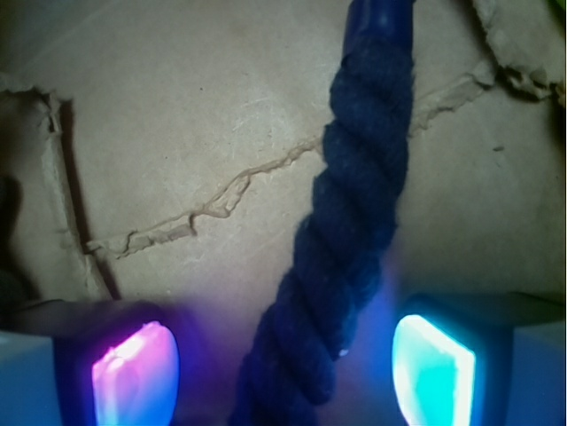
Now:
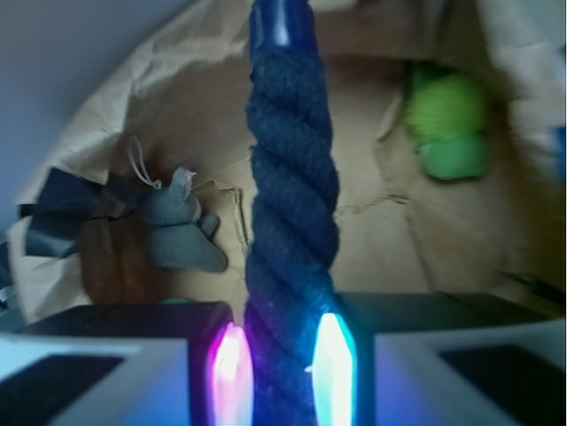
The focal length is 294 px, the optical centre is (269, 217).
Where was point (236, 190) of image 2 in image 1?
[53, 100]
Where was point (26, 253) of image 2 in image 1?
out of view
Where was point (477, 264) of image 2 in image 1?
out of view
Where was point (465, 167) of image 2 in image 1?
out of view
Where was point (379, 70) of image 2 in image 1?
out of view
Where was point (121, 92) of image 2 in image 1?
out of view
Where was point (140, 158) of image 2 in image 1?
out of view
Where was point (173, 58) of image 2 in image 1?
out of view
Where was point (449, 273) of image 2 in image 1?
out of view
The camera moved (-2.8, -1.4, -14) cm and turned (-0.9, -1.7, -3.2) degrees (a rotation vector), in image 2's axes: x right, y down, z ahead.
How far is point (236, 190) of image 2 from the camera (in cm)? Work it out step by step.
In image 1: (53, 100)
Lens distortion: too large to triangulate
Estimated depth ≈ 21.3 cm
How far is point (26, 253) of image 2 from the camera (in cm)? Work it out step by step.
In image 1: out of view, so can't triangulate
Estimated depth ≈ 11.8 cm
